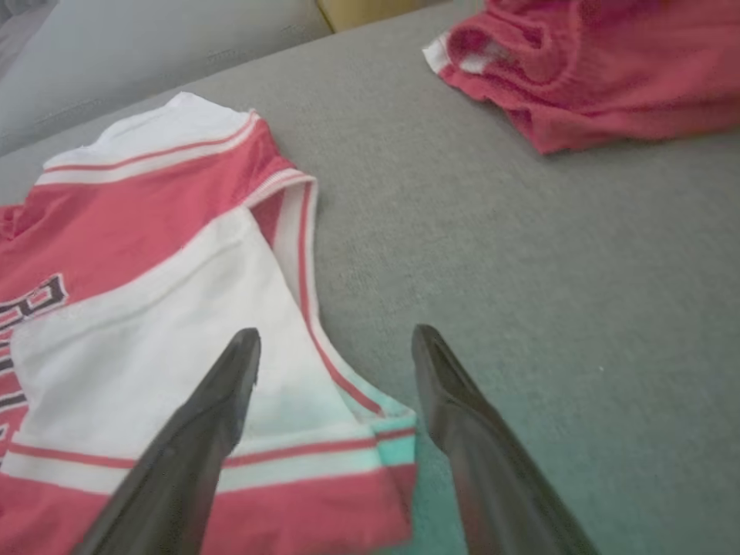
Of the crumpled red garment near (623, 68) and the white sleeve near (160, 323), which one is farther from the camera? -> the crumpled red garment
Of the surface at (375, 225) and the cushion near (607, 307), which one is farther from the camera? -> the surface at (375, 225)
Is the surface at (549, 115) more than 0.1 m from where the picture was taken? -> yes
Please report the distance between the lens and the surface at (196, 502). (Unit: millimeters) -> 62 mm
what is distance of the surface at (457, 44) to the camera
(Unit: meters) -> 0.255 m
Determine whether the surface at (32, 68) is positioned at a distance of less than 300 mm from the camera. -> no
